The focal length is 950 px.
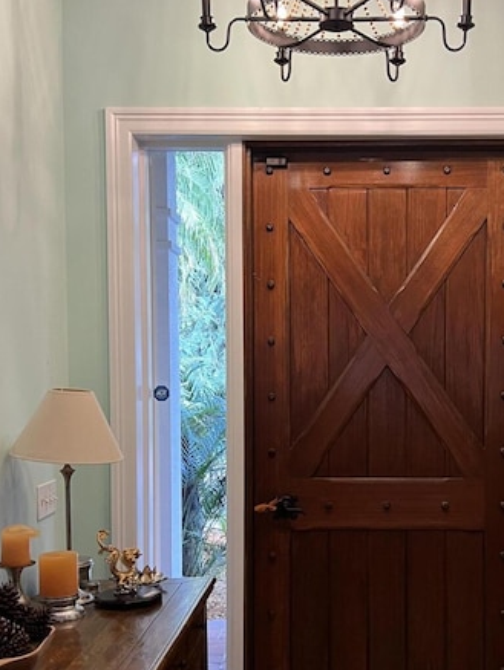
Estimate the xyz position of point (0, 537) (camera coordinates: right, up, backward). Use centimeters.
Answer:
(-64, -52, -247)

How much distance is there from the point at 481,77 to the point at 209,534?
328 cm

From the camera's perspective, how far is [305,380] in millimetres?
3318

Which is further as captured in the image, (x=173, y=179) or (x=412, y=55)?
(x=173, y=179)

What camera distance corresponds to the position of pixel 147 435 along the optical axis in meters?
3.45

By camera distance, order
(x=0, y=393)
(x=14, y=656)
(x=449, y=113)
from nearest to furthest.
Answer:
(x=14, y=656)
(x=0, y=393)
(x=449, y=113)

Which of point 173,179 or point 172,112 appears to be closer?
point 172,112

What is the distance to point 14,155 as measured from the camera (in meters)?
2.78

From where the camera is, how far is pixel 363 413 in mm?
3298

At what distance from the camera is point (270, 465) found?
332cm

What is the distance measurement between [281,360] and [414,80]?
1.04m

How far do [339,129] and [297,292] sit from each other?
0.56 meters

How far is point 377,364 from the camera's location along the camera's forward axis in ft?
10.8

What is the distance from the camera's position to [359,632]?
10.8ft

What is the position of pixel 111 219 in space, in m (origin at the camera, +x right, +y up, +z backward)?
(-0.46, 0.38, -3.26)

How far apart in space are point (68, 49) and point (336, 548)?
1.91 metres

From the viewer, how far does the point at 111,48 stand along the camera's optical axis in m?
3.28

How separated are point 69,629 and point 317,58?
1996mm

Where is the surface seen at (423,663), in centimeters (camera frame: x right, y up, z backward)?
(61, -117, -326)

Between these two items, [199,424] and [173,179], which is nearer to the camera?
[173,179]

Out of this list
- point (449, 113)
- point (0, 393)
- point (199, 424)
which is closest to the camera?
point (0, 393)

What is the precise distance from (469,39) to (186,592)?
2.00 m

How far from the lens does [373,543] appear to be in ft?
10.8
